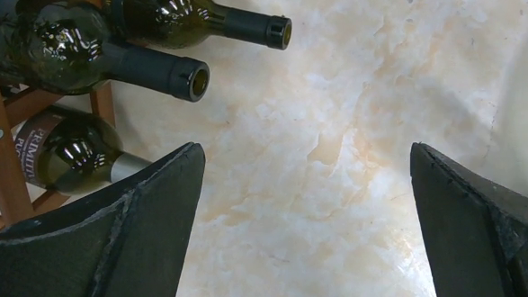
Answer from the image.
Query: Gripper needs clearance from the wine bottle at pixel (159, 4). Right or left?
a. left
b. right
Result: b
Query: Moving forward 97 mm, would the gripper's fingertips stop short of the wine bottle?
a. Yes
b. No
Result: a
